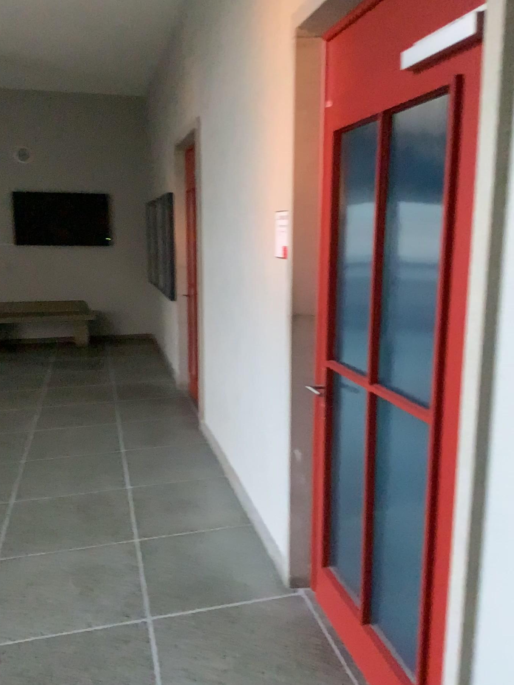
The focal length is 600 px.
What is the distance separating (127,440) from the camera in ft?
15.2

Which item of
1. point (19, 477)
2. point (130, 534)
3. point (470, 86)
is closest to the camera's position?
point (470, 86)

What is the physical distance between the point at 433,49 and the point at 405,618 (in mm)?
2054

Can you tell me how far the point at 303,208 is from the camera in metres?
2.56

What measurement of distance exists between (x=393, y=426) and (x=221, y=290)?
2.48 m

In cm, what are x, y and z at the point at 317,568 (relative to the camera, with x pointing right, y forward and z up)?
(27, 271, -101)

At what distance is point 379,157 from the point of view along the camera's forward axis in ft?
6.40

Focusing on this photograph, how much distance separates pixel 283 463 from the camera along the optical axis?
295 cm

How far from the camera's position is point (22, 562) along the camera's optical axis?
2972 millimetres

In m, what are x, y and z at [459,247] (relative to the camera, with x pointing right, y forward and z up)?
(0.51, 1.51, 0.24)

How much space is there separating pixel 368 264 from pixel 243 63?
5.48 feet

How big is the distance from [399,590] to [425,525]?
26.3 inches

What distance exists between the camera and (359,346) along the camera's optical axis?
2548 millimetres

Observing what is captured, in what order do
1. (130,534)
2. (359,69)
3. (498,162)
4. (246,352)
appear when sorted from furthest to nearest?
(246,352)
(130,534)
(359,69)
(498,162)

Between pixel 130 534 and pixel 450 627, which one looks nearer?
pixel 450 627

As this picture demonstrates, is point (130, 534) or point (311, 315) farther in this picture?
point (130, 534)

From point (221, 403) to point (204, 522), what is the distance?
3.78ft

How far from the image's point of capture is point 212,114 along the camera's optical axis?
4.30m

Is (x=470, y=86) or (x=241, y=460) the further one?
(x=241, y=460)

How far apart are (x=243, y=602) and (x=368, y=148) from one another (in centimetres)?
199

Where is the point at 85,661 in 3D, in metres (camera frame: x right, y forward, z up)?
(-0.65, 2.30, -1.20)

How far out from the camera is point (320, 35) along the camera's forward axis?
2.28 meters

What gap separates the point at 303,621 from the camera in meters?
2.53
